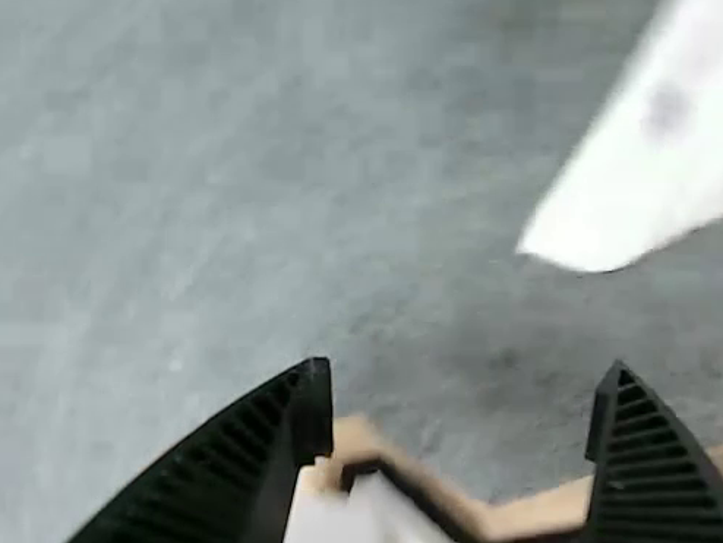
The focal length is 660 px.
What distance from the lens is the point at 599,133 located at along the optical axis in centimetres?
19.8

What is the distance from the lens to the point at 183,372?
0.745 feet

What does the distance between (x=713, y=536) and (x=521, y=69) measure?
14.2 cm

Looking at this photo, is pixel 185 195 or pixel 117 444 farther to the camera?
pixel 117 444

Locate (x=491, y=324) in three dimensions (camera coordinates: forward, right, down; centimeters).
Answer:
(22.0, 4.3, 1.7)

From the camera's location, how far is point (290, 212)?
20.8cm

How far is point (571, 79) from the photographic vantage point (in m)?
0.19

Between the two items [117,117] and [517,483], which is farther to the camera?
[517,483]

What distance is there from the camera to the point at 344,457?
0.24 m

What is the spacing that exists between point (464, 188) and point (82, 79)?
11.7cm

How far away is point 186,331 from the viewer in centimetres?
22.2

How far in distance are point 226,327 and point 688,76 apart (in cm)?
16.0

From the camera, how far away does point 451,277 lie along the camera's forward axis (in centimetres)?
21.5

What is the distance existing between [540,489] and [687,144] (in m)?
0.13

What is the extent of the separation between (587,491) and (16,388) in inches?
8.06

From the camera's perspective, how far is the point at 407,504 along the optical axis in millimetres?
246

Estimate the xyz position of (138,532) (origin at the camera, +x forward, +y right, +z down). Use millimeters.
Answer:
(85, -28, 33)

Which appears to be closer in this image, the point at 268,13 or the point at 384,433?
the point at 268,13

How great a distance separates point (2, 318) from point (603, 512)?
0.20m

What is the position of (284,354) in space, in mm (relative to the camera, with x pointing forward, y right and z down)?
(225, -26, 28)

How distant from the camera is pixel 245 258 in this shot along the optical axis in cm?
21.3
